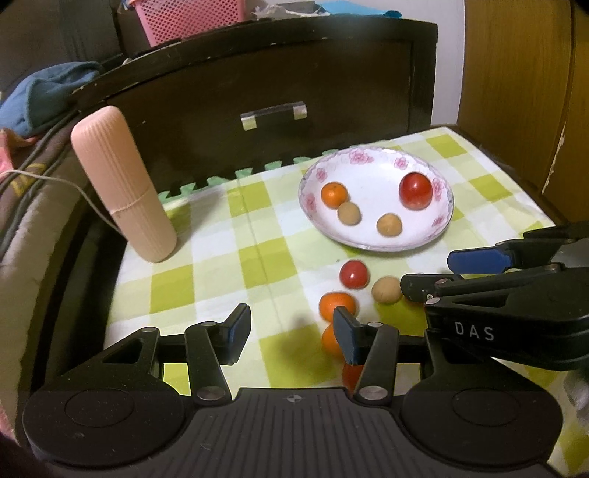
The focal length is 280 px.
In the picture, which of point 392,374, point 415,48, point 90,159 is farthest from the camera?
point 415,48

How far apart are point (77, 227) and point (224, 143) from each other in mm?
248

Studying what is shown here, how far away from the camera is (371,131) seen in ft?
1.358

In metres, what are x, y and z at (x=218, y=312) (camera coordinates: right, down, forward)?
(-0.076, 0.064, 0.264)

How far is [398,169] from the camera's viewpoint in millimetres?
351

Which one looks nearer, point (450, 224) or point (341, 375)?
point (341, 375)

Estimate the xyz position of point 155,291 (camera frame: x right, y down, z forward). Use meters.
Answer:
(-0.160, 0.050, 0.286)

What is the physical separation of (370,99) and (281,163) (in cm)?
17.7

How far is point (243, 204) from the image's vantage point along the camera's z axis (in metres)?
0.365

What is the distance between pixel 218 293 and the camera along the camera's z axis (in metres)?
0.278

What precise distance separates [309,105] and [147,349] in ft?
1.254

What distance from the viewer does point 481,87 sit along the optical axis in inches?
25.46

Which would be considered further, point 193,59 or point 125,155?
point 193,59

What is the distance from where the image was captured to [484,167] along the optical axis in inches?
13.93

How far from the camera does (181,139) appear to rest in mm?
357

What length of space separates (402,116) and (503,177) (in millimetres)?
198

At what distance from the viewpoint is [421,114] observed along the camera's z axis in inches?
15.72
